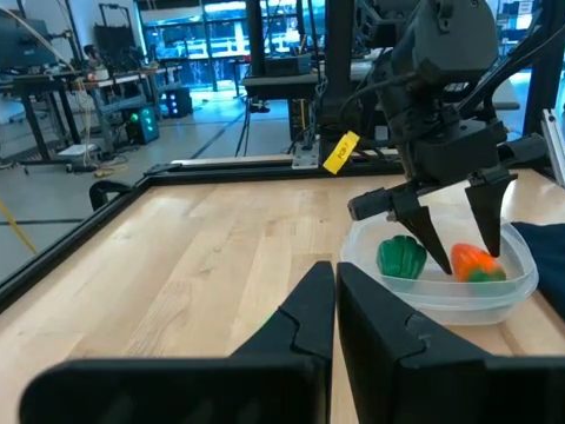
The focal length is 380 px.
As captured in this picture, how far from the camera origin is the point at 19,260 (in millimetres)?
2265

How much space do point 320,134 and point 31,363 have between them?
556mm

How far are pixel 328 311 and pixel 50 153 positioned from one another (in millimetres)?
4614

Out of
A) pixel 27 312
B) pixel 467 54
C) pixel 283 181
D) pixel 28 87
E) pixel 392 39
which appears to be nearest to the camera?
pixel 467 54

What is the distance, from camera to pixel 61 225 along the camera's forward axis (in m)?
2.666

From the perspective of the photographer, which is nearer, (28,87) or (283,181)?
(283,181)

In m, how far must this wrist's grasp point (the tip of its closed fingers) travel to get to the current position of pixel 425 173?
0.250

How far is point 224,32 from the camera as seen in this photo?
4.352 m

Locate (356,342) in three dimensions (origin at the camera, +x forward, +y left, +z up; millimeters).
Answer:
(82, -16, -28)

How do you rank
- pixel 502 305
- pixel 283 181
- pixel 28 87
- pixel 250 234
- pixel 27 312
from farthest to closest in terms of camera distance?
pixel 28 87, pixel 283 181, pixel 250 234, pixel 27 312, pixel 502 305

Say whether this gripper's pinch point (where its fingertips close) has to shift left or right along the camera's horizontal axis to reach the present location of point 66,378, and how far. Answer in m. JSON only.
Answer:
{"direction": "left", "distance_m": 0.036}

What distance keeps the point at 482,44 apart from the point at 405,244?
7.36 inches

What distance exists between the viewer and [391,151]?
83.8 cm

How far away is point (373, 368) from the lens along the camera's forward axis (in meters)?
0.070

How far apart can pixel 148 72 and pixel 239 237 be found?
4397 mm

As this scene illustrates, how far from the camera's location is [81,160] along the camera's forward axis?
3.779 meters

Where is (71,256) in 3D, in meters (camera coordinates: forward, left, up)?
(0.521, 0.282, -0.059)

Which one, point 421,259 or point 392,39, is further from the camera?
point 421,259

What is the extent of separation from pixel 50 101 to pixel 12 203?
1.227 m

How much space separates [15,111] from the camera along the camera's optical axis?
4876 millimetres

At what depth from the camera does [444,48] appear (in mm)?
267

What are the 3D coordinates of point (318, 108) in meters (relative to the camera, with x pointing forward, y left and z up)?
(0.662, -0.063, 0.179)

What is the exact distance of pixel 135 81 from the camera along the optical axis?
4.415m

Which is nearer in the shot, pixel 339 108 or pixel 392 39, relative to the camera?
pixel 392 39

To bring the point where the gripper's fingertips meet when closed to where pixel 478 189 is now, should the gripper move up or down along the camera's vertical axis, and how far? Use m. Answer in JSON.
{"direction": "up", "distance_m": 0.041}

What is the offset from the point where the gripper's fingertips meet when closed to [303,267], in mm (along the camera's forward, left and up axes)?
(330, -9, -44)

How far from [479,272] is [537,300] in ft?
0.208
